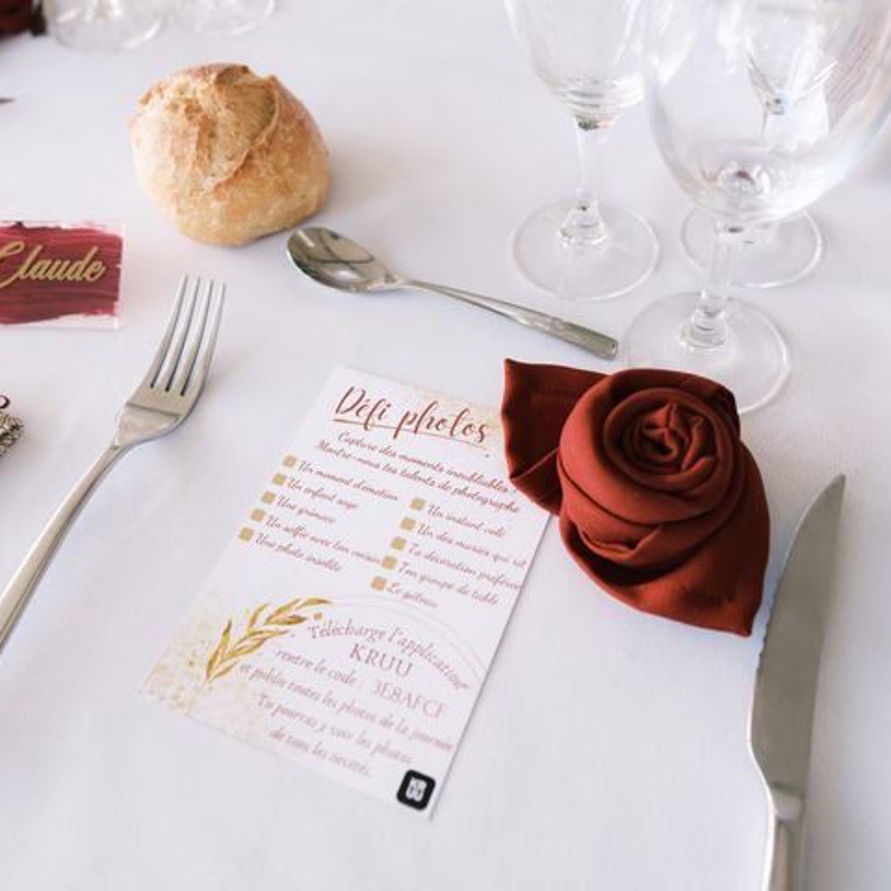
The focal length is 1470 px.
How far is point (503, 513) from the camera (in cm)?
50.3
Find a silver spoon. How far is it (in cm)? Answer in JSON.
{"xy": [375, 275], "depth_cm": 57.0}
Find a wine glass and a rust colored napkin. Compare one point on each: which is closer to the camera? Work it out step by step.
Wine glass: pixel (760, 249), depth ≈ 56.0 cm
Rust colored napkin: pixel (645, 487), depth ≈ 44.6 cm
Compare the depths: 44.6 < 56.0
Closer to the camera: rust colored napkin
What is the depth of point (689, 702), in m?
0.457
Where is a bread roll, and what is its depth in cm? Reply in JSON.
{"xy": [229, 154], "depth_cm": 56.8}
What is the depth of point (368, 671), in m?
0.473
